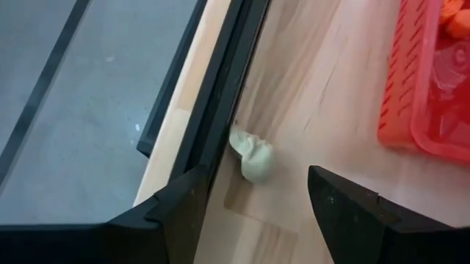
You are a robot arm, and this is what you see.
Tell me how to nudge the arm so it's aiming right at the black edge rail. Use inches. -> 0.5 inches to the left and 1.4 inches up.
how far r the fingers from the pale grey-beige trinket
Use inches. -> 0.7 inches.
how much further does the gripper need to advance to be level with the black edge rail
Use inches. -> 1.3 inches.
